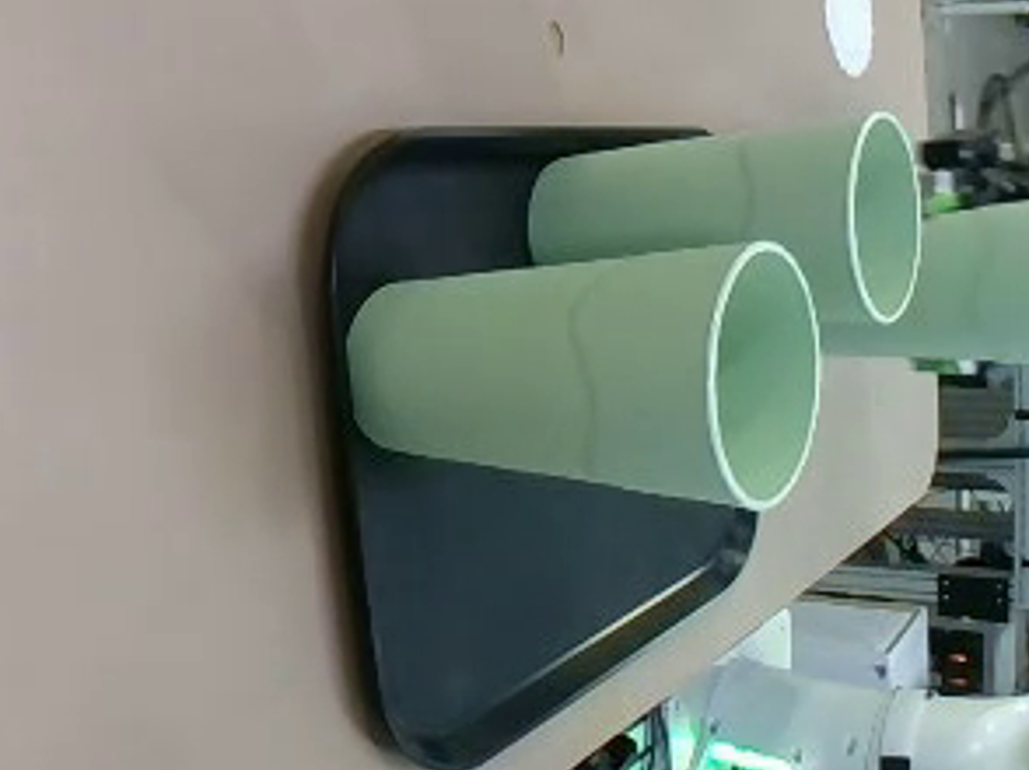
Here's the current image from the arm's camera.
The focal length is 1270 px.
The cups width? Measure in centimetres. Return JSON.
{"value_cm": 7.2}
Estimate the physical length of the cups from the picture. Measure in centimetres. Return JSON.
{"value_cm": 17.1}
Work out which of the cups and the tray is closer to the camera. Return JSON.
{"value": "cups"}
